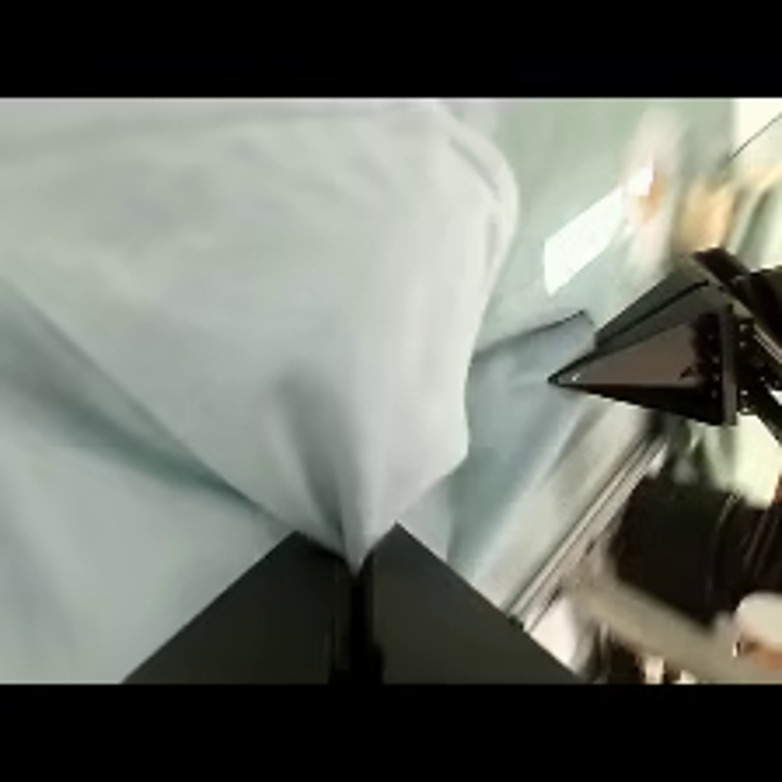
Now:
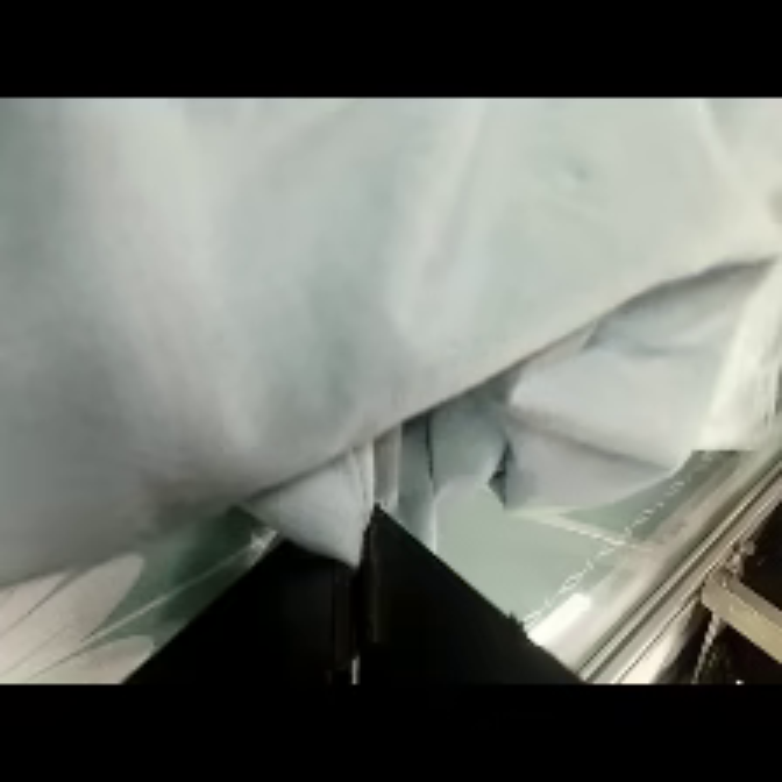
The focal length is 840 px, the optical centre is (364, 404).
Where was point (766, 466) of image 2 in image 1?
[619, 457]
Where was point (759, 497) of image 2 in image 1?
[619, 485]
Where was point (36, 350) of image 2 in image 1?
out of view
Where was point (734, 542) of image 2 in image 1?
[600, 532]
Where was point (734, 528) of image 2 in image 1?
[597, 520]
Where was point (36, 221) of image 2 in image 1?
out of view
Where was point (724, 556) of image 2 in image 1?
[593, 547]
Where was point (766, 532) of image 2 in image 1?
[633, 514]
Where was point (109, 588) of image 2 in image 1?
out of view
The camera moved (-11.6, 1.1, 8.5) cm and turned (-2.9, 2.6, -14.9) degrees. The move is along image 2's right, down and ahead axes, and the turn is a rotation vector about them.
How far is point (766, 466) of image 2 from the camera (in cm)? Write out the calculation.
In image 1: (619, 457)
Lens distortion: small
Without the rotation = (619, 457) rotated by (2.9, -2.6, 14.9) degrees = (561, 472)
Parallax in x = 561 - 766 = -205 px
Pixels from centre = 561 - 364 = 197 px
Depth = (focal length * move right - pixels from centre * move ahead) / parallax = (840 * (-11.6) - 197 * 8.5) / (-205) = (-9744 - 1674.5) / (-205) = -11418.5 / (-205) = 55.7 cm
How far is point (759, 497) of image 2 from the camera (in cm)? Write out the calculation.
In image 1: (619, 485)
Lens distortion: small
Without the rotation = (619, 485) rotated by (2.9, -2.6, 14.9) degrees = (554, 499)
Parallax in x = 554 - 759 = -205 px
Pixels from centre = 554 - 364 = 190 px
Depth = (focal length * move right - pixels from centre * move ahead) / parallax = (840 * (-11.6) - 190 * 8.5) / (-205) = (-9744 - 1615) / (-205) = -11359 / (-205) = 55.4 cm
